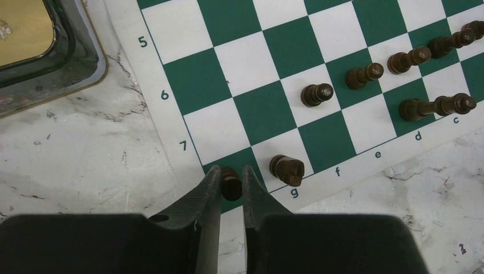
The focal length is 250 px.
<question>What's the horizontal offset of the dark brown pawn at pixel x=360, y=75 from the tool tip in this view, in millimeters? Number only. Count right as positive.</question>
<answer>+89</answer>
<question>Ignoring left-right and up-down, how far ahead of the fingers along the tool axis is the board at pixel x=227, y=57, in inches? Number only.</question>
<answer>3</answer>
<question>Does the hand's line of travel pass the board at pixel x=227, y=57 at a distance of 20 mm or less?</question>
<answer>no</answer>
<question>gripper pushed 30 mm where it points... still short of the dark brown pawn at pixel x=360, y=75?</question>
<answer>yes</answer>
